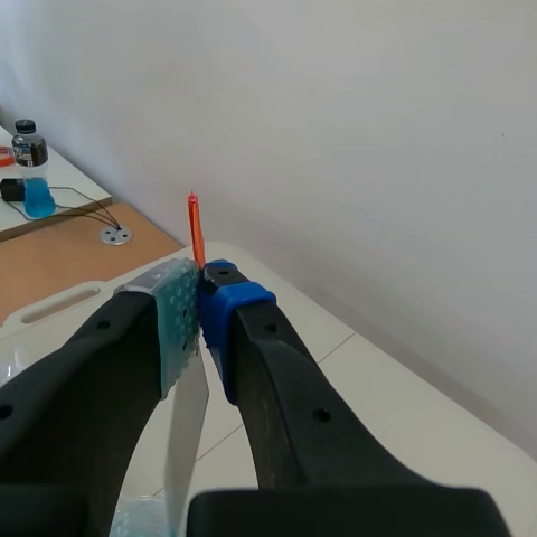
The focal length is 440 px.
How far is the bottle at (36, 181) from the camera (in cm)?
101.3
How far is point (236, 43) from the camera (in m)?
0.716
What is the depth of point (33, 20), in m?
1.138
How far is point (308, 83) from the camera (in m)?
0.654
